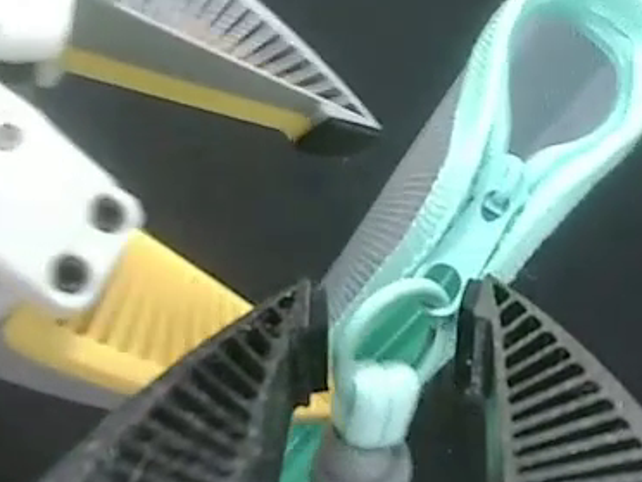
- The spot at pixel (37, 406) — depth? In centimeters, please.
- Roughly 30.1 centimeters.
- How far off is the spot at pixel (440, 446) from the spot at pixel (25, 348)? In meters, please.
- Roughly 0.235 meters.
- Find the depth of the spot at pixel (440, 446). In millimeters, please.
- Roughly 319 millimeters.
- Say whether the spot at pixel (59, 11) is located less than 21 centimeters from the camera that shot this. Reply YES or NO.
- YES.
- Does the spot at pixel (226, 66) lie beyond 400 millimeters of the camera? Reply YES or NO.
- NO.
